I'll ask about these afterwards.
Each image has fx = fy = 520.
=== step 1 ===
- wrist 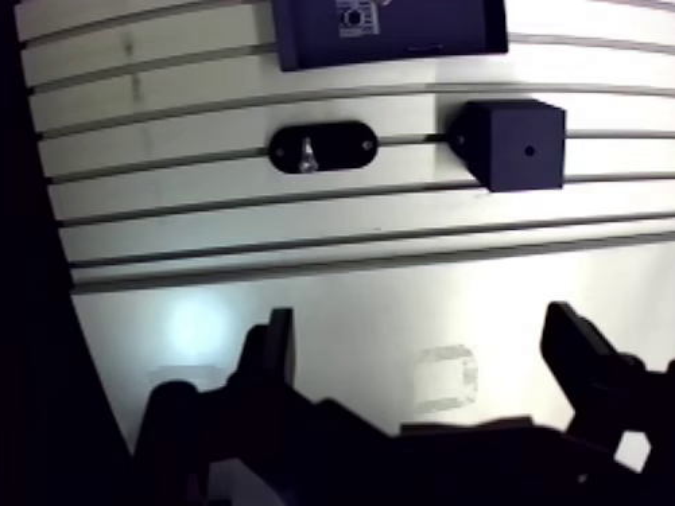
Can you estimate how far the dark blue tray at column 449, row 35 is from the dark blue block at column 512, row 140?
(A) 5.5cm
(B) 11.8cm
(B)
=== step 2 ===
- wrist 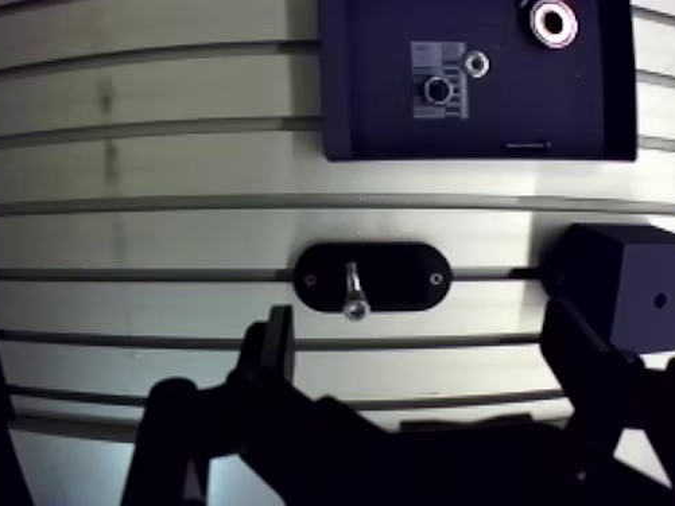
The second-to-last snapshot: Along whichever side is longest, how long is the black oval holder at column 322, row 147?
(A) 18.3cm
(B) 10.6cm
(B)
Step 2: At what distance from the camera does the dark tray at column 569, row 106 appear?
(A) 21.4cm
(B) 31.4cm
(B)
